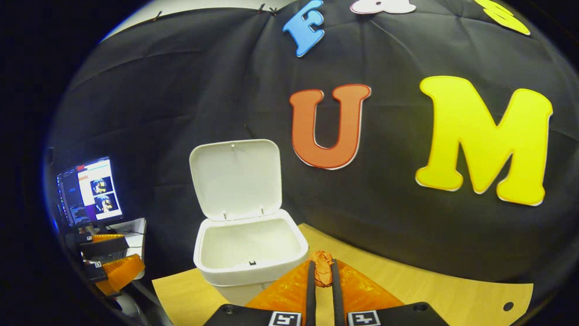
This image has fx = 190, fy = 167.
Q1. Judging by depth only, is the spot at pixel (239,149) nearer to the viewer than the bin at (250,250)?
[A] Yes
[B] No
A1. A

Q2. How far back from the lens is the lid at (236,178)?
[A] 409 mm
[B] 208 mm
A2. A

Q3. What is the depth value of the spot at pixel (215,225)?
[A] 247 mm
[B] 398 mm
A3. B

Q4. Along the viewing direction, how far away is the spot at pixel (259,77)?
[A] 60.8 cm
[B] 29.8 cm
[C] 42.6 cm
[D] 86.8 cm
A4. D

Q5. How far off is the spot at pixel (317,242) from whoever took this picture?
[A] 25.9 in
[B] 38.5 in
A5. A

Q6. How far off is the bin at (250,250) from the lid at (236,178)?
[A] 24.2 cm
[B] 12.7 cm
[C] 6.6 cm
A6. A

